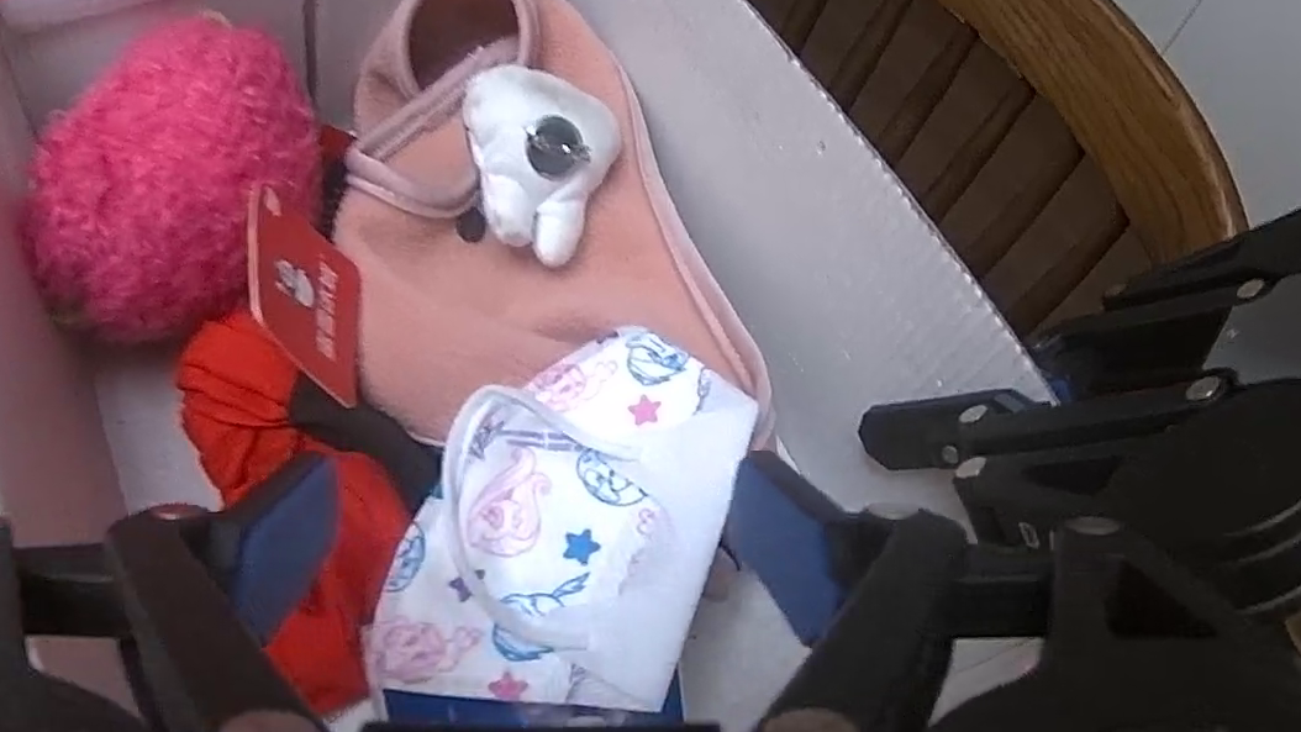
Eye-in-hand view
If this image were split down the middle into two tiles, which tile would hold the part of the red-and-white cardboard box near [854, 301], left or right? Right
Taking error as where the robot ended minus where it should be, in image x increasing rightward: if it should be at the white tooth-shaped plush but ended at the pink fluffy toy, is the error negative or positive? Negative
In standard pixel coordinates, does the pink fluffy toy have a larger x-coordinate than the white tooth-shaped plush? No
